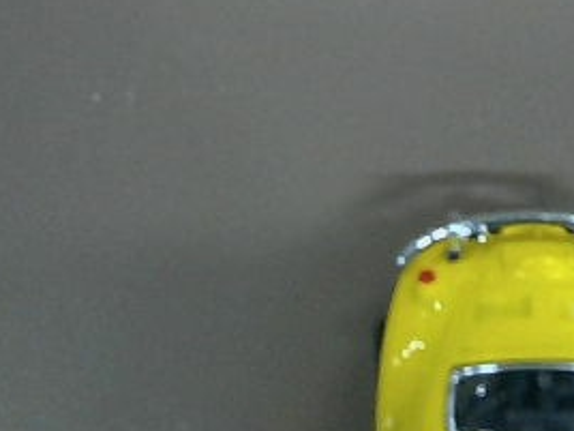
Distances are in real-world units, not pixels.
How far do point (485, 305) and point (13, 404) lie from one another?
0.278 feet

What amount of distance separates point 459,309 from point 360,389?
34 millimetres

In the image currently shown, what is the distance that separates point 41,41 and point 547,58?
0.278ft

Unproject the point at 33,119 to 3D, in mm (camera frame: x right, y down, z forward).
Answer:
(-42, -17, 173)

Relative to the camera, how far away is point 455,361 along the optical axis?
0.134 m

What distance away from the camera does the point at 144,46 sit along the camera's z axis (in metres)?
0.168

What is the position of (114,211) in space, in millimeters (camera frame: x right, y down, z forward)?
(-28, -1, 172)

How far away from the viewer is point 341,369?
16.7 cm

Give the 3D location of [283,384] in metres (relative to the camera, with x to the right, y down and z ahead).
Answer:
(0.000, 0.028, 0.169)

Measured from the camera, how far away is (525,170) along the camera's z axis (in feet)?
0.523

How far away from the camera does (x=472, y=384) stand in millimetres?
131

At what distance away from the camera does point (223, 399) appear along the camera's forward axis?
0.171 meters

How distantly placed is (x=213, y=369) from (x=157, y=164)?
0.116ft

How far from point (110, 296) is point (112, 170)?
0.021m

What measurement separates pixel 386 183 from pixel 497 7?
34mm

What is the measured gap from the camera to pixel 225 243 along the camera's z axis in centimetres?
16.9

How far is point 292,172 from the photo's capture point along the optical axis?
0.544ft

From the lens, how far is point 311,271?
16.7 centimetres
